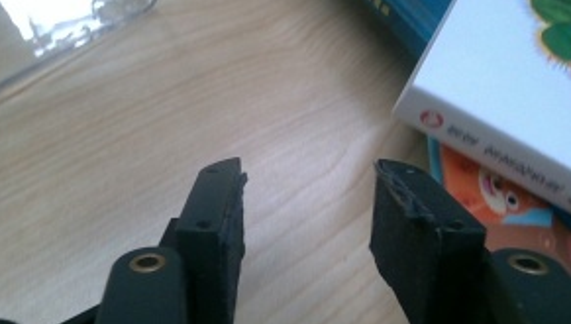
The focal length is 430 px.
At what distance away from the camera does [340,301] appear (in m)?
0.132

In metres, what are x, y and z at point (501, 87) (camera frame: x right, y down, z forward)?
(0.061, -0.021, 0.124)

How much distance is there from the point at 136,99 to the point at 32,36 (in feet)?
0.161

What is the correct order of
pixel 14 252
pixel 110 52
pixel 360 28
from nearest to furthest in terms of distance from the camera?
pixel 14 252
pixel 110 52
pixel 360 28

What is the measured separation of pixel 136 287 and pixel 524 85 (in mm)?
118

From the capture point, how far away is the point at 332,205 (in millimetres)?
147

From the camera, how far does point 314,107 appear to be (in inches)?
6.54

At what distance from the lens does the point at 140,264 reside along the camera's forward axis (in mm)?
69

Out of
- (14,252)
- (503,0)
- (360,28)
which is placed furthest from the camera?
(360,28)

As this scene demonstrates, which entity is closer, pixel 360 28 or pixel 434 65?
pixel 434 65

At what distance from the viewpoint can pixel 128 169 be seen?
0.141m

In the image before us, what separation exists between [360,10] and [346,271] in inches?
4.68

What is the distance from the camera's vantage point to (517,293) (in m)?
0.062

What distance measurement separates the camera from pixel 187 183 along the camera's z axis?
0.466 ft

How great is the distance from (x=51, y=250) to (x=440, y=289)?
0.110 metres

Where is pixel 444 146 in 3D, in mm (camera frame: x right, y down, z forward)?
(51, -5, 141)

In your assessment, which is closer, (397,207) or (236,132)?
(397,207)

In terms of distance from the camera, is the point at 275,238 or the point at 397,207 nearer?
the point at 397,207

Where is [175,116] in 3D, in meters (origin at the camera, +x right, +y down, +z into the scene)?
(-0.040, -0.016, 0.154)

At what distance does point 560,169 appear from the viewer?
0.118m

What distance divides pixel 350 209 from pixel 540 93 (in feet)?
0.216

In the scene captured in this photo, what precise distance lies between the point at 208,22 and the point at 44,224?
101 millimetres

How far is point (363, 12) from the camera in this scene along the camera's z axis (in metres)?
0.195
